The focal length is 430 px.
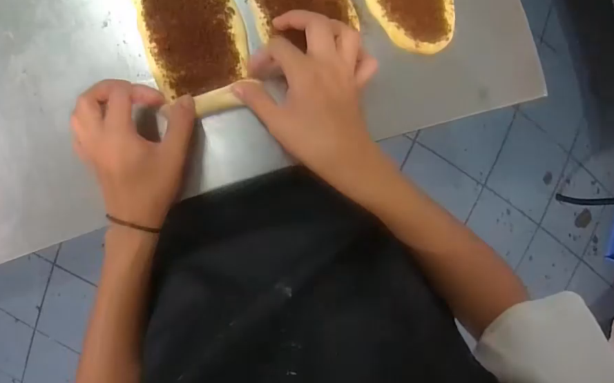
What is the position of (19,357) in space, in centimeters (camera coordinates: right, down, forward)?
(-109.5, 63.9, 128.1)

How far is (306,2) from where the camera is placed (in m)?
0.35

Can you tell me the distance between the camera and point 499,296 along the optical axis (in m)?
0.36

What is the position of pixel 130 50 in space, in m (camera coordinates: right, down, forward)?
(-0.156, -0.135, 0.353)

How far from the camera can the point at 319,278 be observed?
12.07 inches

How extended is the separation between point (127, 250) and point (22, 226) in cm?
15.1

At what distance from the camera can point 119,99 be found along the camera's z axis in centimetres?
31.2

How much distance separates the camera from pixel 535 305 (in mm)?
327

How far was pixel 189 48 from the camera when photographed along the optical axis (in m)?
0.35

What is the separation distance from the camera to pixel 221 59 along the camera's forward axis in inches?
14.06

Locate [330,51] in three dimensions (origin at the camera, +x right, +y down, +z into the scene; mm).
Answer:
(21, -108, 318)

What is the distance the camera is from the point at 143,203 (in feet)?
1.03

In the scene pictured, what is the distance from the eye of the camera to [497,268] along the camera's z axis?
1.175ft
